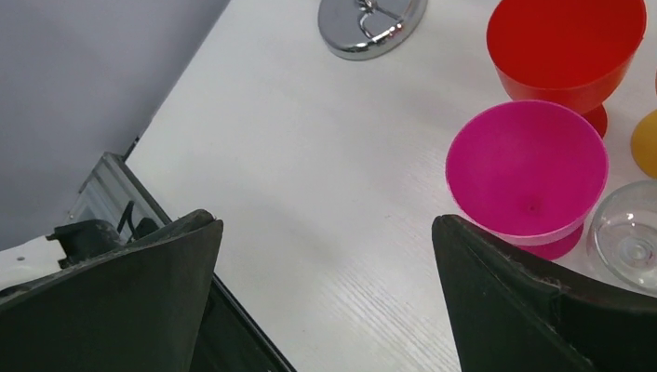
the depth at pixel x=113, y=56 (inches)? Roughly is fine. 25
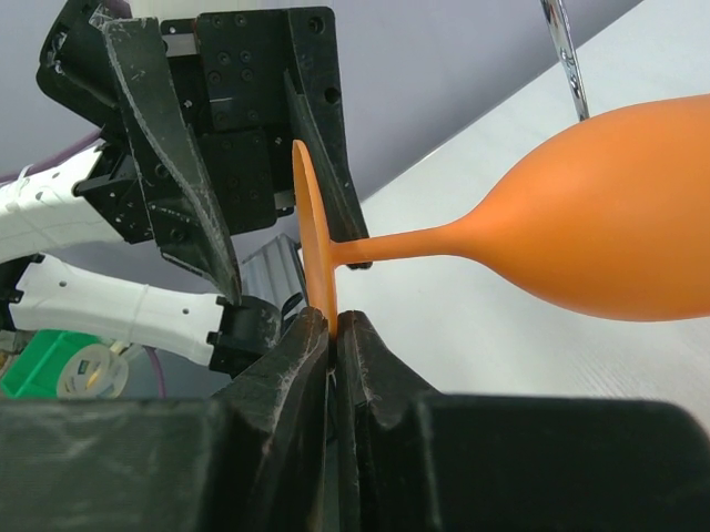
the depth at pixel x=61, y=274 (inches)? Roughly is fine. 18
